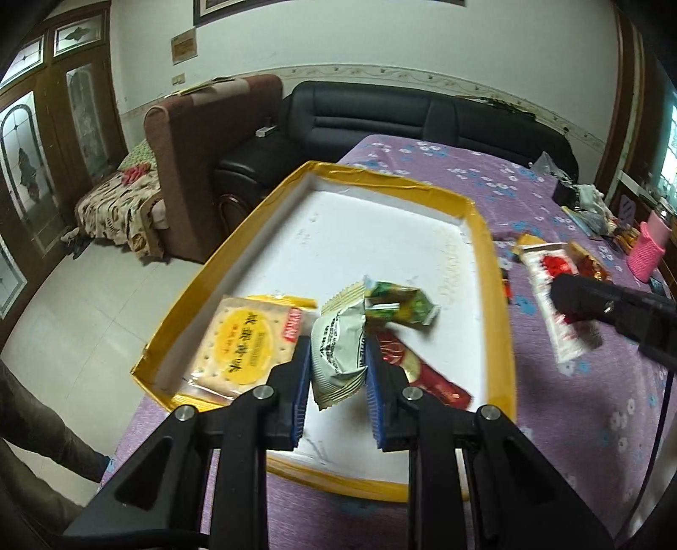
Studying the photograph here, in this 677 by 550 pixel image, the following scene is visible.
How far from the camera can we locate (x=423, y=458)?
0.052m

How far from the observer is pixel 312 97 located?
120.4 cm

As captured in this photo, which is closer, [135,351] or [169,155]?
[169,155]

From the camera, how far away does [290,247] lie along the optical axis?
25.5 centimetres

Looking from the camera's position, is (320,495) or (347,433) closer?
(320,495)

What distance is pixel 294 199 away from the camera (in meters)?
0.300

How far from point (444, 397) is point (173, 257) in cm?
164.1

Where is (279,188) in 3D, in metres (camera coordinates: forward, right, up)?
(0.259, -0.059, 0.095)

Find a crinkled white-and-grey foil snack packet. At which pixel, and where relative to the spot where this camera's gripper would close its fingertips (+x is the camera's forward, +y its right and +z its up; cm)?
[339,351], offset (-2.4, 0.2, 0.4)

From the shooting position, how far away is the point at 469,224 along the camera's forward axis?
0.278 m

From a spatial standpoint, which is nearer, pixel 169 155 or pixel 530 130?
pixel 169 155

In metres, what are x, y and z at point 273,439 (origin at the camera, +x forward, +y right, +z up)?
(0.065, -0.018, -0.047)

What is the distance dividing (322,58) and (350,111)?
1.630 feet

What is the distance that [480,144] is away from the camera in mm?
1094

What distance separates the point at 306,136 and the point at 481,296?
1.373 m

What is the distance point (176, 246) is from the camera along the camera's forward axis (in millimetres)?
1251

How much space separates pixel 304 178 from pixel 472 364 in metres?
0.278

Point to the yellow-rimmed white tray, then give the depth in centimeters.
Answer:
[482, 237], 23.9 centimeters

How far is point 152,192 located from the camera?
1173 mm
